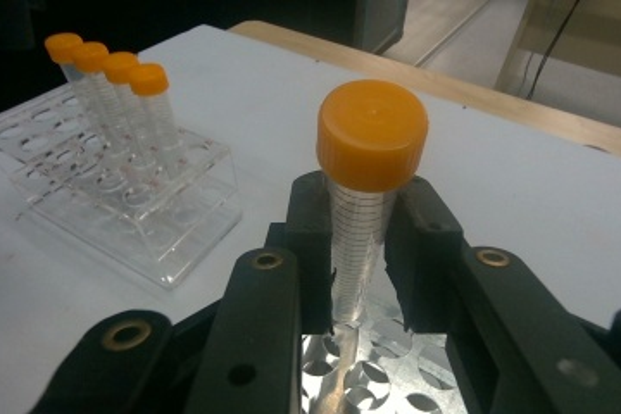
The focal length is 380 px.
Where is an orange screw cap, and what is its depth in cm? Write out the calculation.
Pixel: (147, 75)
Edges: (130, 80), (166, 80)
Span in pixels = 166 − 130 = 36 px
Physical span ≈ 2.0 cm
Distance = focal length × physical span / span in pixels = 380 × 2.0 / 36 = 21.1 cm
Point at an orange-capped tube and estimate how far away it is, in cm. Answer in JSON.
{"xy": [373, 116], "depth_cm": 7.0}
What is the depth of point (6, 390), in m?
0.208
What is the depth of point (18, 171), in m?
0.279
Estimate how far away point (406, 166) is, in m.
0.072
